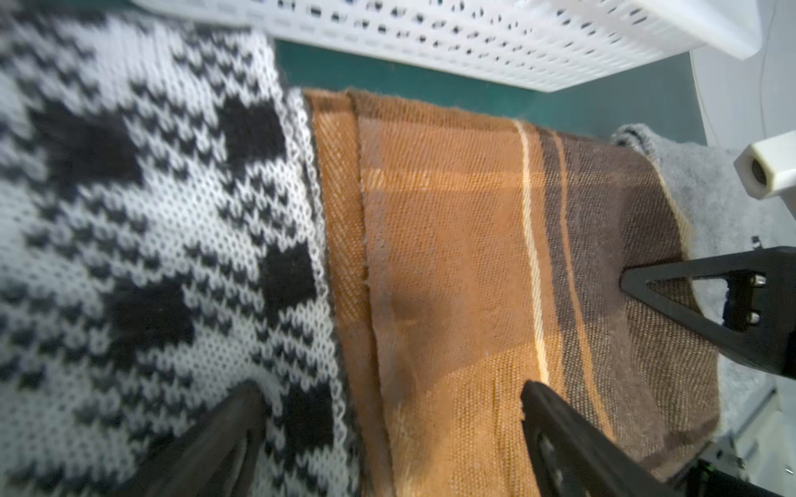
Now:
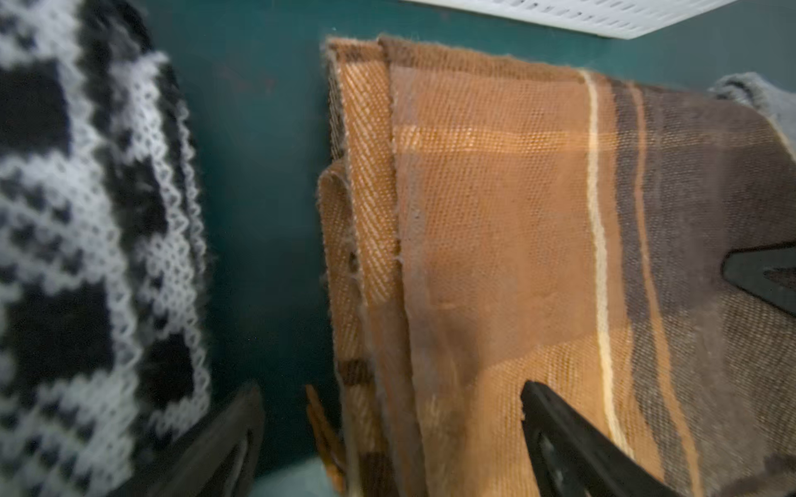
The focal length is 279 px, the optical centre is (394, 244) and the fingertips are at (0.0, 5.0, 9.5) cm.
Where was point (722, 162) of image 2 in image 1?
[620, 198]
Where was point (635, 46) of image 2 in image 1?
[554, 98]
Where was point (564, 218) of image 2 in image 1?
[504, 244]
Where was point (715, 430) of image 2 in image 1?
[628, 416]
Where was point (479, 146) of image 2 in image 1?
[433, 186]
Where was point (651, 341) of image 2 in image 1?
[577, 344]
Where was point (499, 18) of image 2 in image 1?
[440, 72]
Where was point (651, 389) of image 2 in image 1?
[578, 386]
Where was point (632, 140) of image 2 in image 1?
[556, 178]
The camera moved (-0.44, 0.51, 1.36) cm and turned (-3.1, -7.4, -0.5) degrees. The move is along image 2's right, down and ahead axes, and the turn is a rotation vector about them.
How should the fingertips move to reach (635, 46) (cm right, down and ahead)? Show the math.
In image 1: (554, 98)
Lens distortion: small, but non-square pixels can throw off triangulation
Estimated depth ≈ 19.6 cm
Right of the camera ≈ 17.0 cm
Down from the camera ≈ -13.1 cm
Offset = (right, down, depth) − fingertips = (17.0, -13.1, 19.6) − (0.0, 5.0, 9.5) = (17.0, -18.1, 10.1) cm
Would closing now pinch that exact spot? no
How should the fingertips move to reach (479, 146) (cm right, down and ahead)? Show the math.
In image 1: (433, 186)
Lens distortion: small
Corrected for the turn = (433, 186) rotated by (3.1, 7.4, 0.5) degrees = (472, 169)
Parallax in y = 169 − 146 = 23 px
Pixels from centre = 169 − 244 = -75 px
Depth = (focal length × move down − pixels from centre × move ahead) / parallax = (279 × 0.51 − (-75) × 1.36) / 23 = (142.29 − (-102)) / 23 = 244.29 / 23 = 10.6 cm
Right of the camera ≈ 3.2 cm
Down from the camera ≈ -3.5 cm
Offset = (right, down, depth) − fingertips = (3.2, -3.5, 10.6) − (0.0, 5.0, 9.5) = (3.2, -8.5, 1.1) cm
Would closing now pinch that exact spot? no
